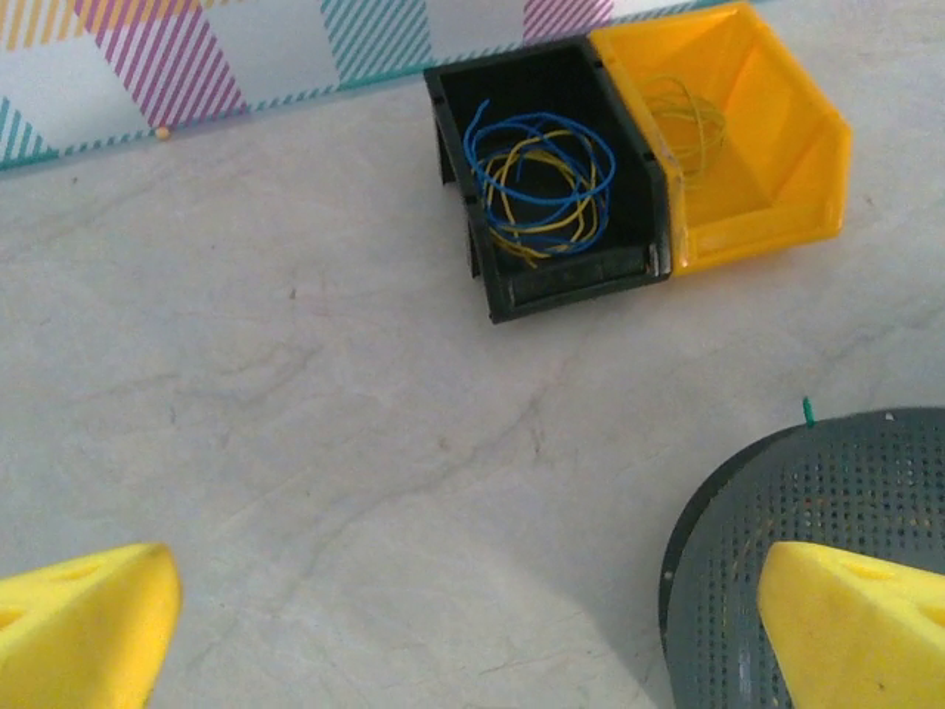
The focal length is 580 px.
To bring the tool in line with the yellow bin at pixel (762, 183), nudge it right.
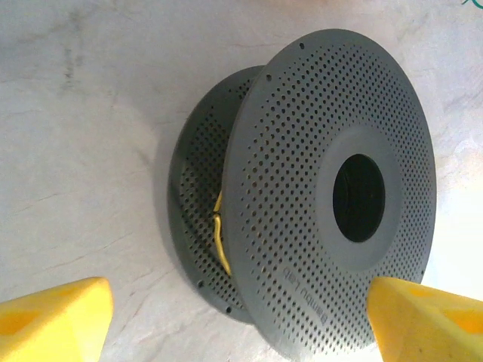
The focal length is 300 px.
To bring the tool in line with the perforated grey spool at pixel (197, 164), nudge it left.
